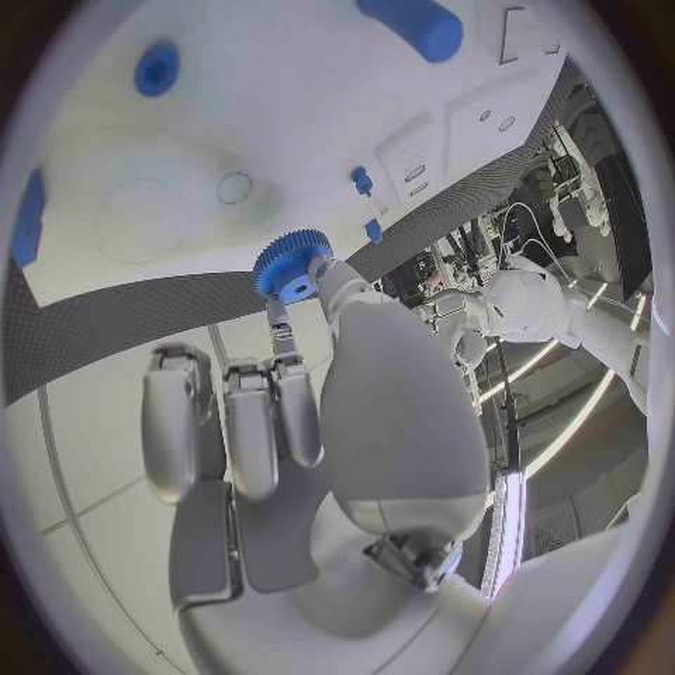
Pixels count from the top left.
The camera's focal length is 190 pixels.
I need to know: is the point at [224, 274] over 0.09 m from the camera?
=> Yes
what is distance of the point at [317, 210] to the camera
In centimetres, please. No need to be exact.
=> 17 cm
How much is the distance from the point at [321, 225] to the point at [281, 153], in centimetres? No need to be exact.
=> 11 cm
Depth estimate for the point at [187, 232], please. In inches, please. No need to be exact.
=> 4 in
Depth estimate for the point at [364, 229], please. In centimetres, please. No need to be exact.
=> 27 cm
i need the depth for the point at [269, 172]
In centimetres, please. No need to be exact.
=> 11 cm
